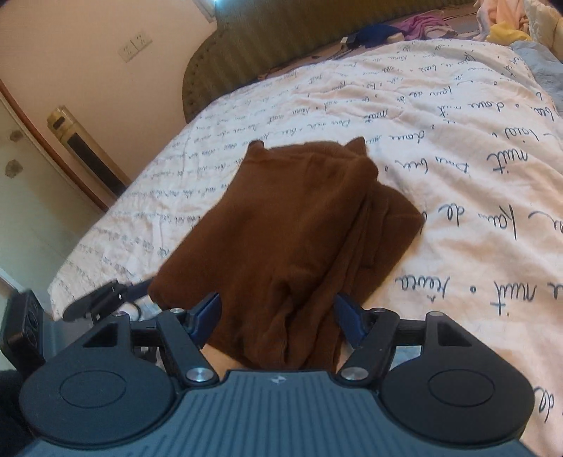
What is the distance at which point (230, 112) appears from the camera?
66.3cm

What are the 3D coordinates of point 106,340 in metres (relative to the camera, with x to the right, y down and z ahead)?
(-0.057, 0.034, 0.068)

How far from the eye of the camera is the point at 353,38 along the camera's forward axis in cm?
80.0

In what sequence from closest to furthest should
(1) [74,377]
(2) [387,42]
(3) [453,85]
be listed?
(1) [74,377], (3) [453,85], (2) [387,42]

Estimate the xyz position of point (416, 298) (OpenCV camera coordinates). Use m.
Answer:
(0.091, 0.041, 0.152)

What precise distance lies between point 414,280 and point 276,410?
14.9 centimetres

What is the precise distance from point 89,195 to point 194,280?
59.03 inches

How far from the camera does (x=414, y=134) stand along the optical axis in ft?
0.858

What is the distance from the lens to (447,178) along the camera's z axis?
0.634 feet

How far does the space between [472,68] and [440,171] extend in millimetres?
260

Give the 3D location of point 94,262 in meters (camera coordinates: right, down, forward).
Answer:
(-0.444, 0.062, 0.521)

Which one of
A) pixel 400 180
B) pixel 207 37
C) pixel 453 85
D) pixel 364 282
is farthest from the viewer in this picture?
pixel 207 37

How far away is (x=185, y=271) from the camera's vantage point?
0.700 ft

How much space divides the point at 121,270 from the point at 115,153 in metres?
1.031

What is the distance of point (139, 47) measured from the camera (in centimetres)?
89.1

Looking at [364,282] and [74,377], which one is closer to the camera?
[74,377]

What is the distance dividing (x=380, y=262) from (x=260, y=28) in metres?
1.278

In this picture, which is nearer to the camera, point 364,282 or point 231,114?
point 364,282

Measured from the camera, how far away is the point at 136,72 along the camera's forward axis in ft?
3.155

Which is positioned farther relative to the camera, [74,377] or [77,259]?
[77,259]

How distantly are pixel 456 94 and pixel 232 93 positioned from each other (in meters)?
0.739

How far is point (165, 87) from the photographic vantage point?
3.438ft

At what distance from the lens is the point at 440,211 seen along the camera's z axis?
7.09 inches
